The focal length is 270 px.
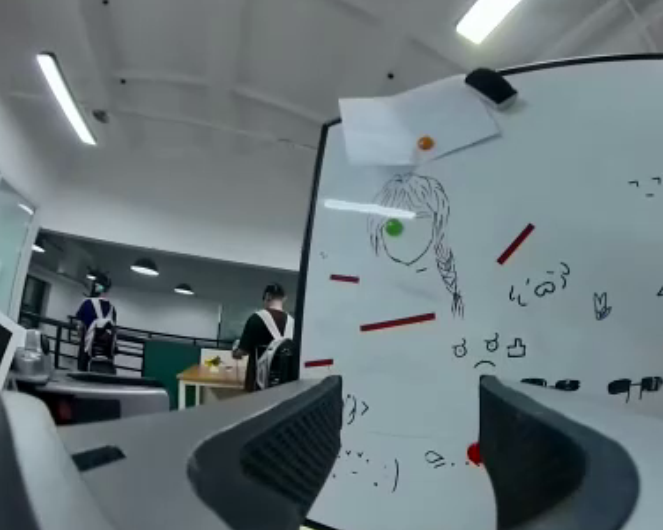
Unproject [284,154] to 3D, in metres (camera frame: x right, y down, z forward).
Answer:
(-0.720, -1.575, 3.753)

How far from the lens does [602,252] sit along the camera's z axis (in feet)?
0.796

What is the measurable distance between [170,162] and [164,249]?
1.208 meters

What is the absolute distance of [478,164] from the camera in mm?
391

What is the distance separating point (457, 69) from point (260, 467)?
2.993m

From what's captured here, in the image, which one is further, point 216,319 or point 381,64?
point 216,319

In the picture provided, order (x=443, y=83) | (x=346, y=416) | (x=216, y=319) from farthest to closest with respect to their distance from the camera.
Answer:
(x=216, y=319)
(x=443, y=83)
(x=346, y=416)

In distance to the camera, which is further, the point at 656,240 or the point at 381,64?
the point at 381,64

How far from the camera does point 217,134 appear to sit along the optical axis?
3485 millimetres

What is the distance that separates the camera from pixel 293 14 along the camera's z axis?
1883mm

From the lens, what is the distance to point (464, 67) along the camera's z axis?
1.928m

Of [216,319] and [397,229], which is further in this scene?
[216,319]

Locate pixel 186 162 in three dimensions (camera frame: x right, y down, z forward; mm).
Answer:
(-2160, -1417, 3695)

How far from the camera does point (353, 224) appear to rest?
512mm

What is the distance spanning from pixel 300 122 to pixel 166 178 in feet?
6.900

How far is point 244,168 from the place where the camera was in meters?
3.925

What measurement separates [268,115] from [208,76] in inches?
32.54

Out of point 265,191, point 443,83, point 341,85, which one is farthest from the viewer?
point 265,191

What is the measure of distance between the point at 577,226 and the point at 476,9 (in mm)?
1527

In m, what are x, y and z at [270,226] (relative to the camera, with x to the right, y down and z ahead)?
(-0.912, -0.565, 4.043)

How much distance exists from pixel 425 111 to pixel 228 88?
3160mm

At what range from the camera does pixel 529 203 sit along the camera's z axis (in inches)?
12.73

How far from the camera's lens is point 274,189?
13.329ft
